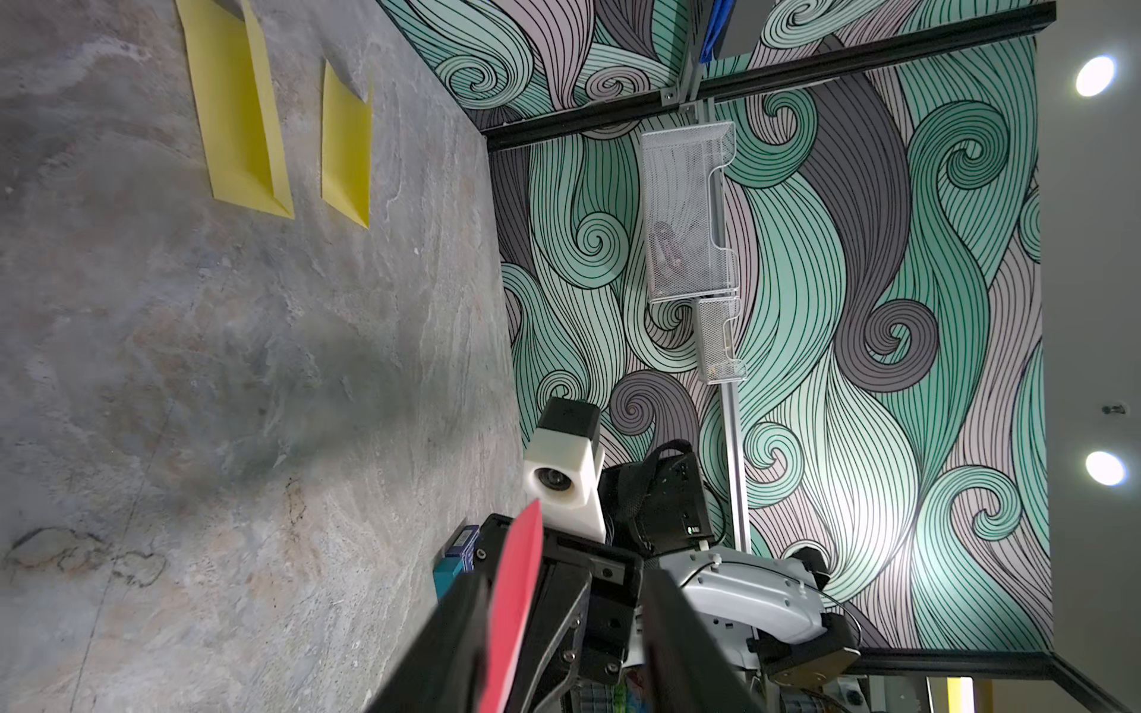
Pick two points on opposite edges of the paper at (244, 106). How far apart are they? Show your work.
Actual size ≈ 5.4 cm
Endpoints: (199, 115), (275, 101)
Size in the image = √((275 − 199)² + (115 − 101)²) = 77 px
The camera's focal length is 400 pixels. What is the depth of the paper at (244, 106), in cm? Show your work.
Distance = focal length × actual size / size in the image = 400 × 5.4 / 77 = 28.1 cm
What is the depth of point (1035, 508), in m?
0.71
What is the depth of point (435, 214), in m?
0.53
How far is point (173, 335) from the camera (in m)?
0.21
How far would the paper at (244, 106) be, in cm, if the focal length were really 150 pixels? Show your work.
Distance = focal length × actual size / size in the image = 150 × 5.4 / 77 = 10.5 cm
